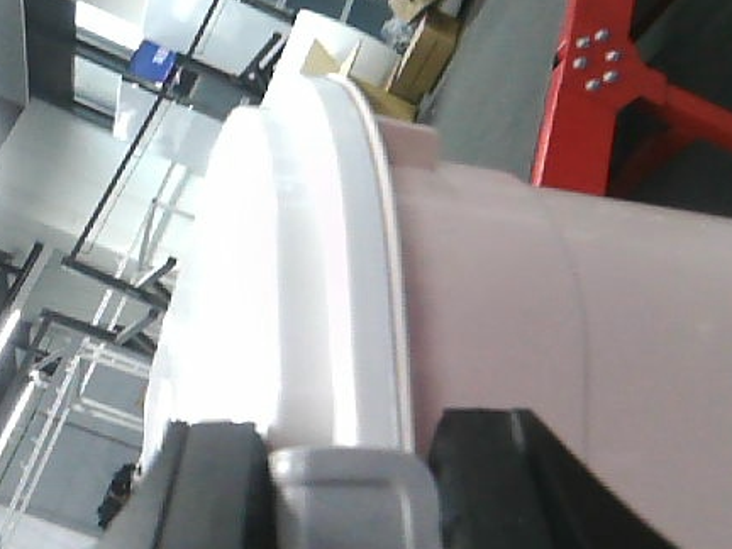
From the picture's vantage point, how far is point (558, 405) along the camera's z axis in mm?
162

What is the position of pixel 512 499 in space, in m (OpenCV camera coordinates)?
(0.016, 0.024, 0.091)

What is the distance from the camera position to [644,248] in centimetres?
18.9

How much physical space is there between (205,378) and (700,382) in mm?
105

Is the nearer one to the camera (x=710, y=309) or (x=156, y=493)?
(x=156, y=493)

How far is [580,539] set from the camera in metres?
0.084

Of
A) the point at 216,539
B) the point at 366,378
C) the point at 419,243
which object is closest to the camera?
the point at 216,539

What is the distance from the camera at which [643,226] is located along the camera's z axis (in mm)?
197

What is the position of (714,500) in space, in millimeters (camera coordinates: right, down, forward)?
(68, 44, 169)

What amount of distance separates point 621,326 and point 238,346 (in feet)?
0.252

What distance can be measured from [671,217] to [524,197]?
4.3 centimetres

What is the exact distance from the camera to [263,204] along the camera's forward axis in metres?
0.163

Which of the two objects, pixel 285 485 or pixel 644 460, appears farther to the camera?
pixel 644 460

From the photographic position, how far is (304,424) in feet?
0.410

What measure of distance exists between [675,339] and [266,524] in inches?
4.19

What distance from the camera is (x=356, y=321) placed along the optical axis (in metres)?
0.139

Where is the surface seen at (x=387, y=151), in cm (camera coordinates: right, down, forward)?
(0.5, -2.7, 18.0)

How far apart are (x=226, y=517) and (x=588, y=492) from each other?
39 millimetres

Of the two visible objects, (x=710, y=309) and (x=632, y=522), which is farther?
(x=710, y=309)

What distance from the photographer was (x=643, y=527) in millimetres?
88

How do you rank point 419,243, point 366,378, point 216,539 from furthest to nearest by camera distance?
1. point 419,243
2. point 366,378
3. point 216,539

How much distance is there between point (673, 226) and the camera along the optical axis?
202mm
